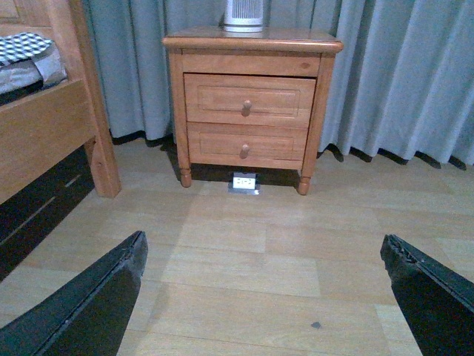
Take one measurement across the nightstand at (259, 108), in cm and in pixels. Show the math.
True size: about 44.3 cm
Edge pixels: (173, 103), (323, 113)
Size in pixels = sqrt((323 - 173)^2 + (113 - 103)^2) = 150 px
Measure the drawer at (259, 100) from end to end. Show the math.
True size: about 36.7 cm
Edge pixels: (186, 97), (312, 103)
Size in pixels = sqrt((312 - 186)^2 + (103 - 97)^2) = 126 px
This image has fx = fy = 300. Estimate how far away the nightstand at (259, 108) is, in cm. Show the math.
Distance = focal length * true size / size in pixels = 300 * 44.3 / 150 = 88.6 cm
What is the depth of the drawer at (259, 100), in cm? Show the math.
Distance = focal length * true size / size in pixels = 300 * 36.7 / 126 = 87.4 cm
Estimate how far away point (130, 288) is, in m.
0.089
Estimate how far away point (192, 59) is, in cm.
81.6
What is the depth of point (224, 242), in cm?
84.7
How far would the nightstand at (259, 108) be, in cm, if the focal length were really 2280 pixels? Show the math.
Distance = focal length * true size / size in pixels = 2280 * 44.3 / 150 = 673.4 cm
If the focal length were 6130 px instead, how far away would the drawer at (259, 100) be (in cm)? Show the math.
Distance = focal length * true size / size in pixels = 6130 * 36.7 / 126 = 1785.5 cm
